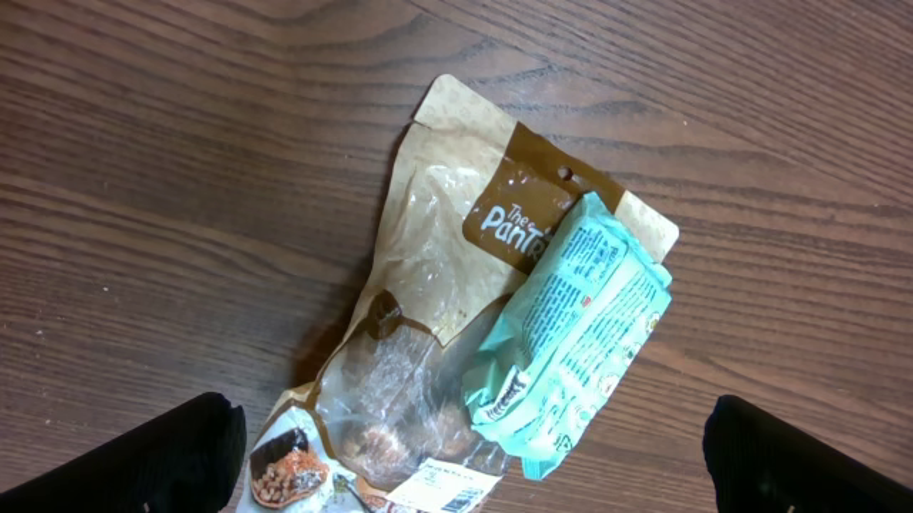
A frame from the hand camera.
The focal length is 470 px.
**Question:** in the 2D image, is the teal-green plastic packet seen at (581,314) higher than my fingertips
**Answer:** yes

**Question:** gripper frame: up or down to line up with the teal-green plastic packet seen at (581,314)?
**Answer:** down

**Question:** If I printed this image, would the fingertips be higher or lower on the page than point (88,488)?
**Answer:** higher

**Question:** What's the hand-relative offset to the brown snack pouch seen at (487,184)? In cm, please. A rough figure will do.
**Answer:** right 1 cm, up 1 cm, forward 14 cm

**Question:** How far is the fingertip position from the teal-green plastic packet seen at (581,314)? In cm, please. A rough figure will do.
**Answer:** ~13 cm

